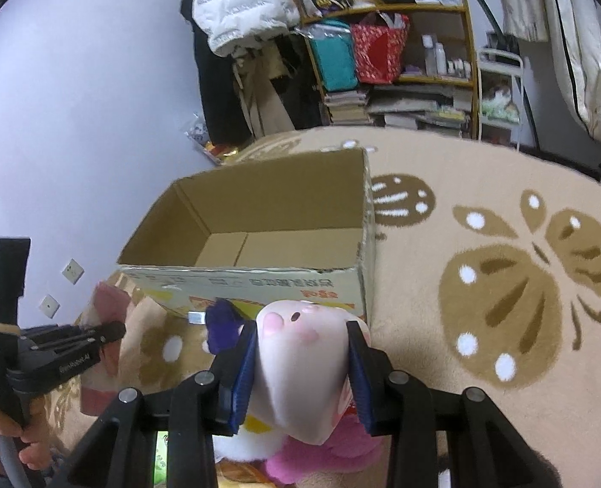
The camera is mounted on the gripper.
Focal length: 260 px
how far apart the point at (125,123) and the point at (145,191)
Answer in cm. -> approximately 34.5 centimetres
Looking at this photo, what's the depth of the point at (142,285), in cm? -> approximately 23.2 centimetres
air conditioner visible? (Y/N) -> N
